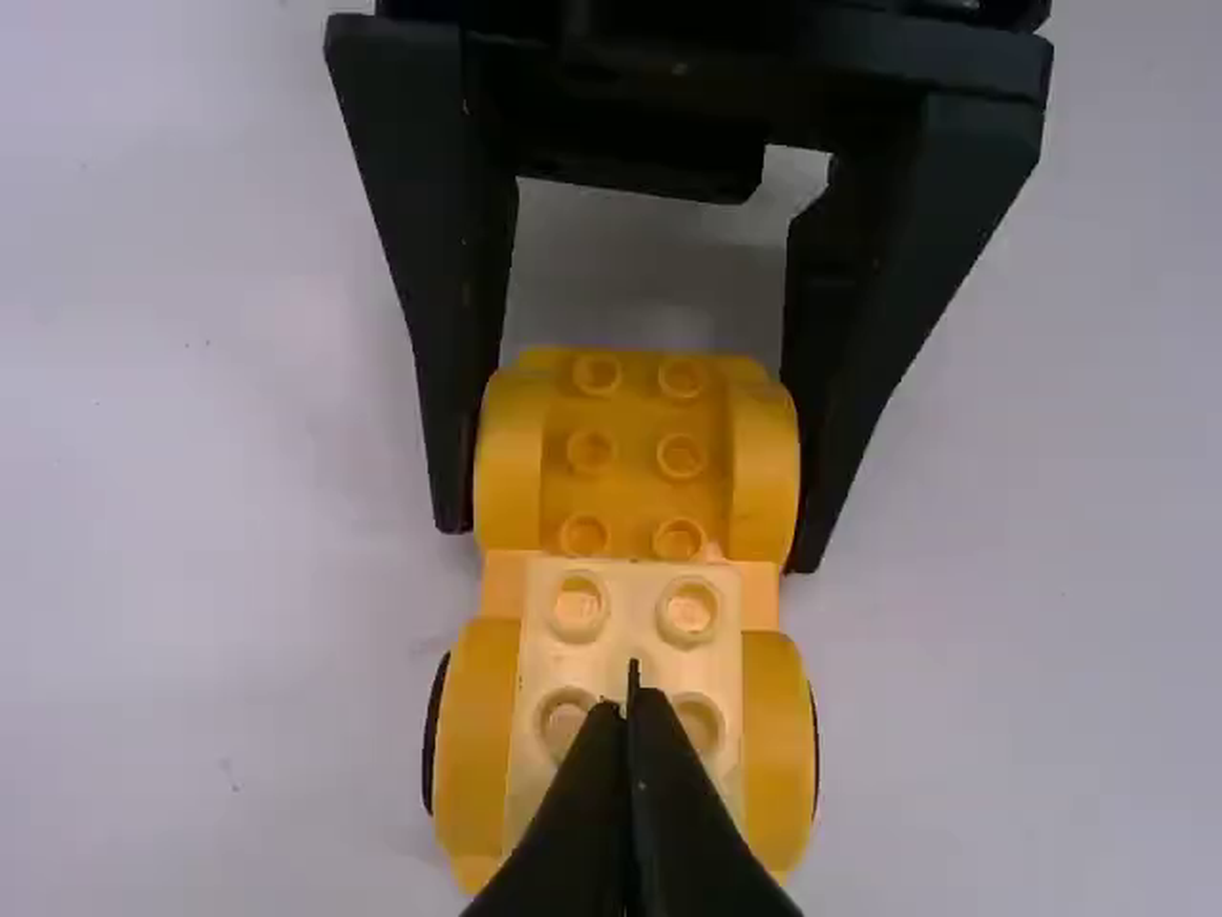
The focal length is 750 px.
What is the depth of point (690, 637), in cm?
10.7
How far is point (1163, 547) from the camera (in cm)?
15.6
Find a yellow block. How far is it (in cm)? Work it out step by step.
Position in the image: (646, 457)
Edges: (478, 447), (798, 464)
Apparent span = sqrt((798 - 478)^2 + (464 - 447)^2) = 320 px
Physical span ≈ 5.2 cm
Distance from the camera = focal length * physical span / apparent span = 750 * 5.2 / 320 = 12.2 cm
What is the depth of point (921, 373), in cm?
17.0
